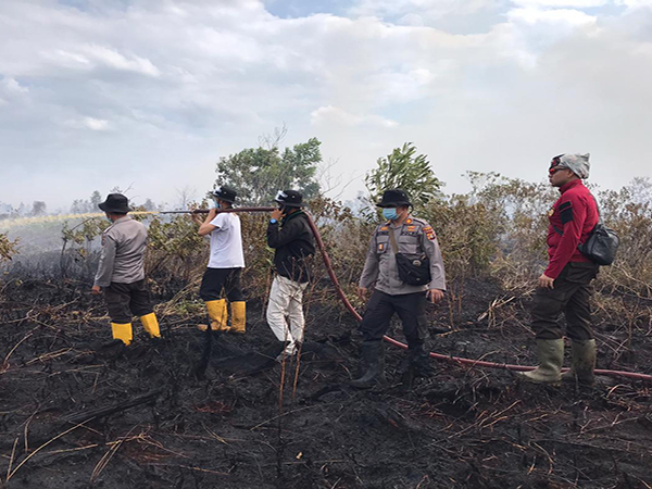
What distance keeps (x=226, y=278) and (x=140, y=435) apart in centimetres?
260

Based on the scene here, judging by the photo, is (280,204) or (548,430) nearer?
(548,430)

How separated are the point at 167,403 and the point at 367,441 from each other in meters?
1.63

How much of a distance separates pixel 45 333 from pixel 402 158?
4920 mm

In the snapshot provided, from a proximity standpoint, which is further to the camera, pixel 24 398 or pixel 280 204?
pixel 280 204

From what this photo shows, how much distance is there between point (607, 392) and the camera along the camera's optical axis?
4.10 meters

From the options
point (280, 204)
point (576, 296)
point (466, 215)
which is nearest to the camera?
point (576, 296)

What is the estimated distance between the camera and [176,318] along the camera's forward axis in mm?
6550

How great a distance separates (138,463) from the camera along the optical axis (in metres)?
2.92

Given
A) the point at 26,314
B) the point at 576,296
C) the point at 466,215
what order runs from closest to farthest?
the point at 576,296 < the point at 26,314 < the point at 466,215

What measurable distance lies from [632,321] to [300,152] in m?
17.7

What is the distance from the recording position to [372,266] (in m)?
4.63

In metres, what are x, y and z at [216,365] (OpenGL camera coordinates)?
(-1.08, -1.20, -4.69)

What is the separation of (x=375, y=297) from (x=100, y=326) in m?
3.79

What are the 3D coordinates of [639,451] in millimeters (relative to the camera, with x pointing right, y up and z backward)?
(2052, -1355, -3156)

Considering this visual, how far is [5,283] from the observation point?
7.23 metres

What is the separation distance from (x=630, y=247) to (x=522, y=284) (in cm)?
298

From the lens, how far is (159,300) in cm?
739

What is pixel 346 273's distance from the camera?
26.8 feet

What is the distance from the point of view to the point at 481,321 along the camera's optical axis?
6.75 metres

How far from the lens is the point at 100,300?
7.17 metres

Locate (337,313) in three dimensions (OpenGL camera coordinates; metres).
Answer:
(0.16, -1.00, -6.94)

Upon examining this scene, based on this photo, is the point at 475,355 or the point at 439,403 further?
the point at 475,355
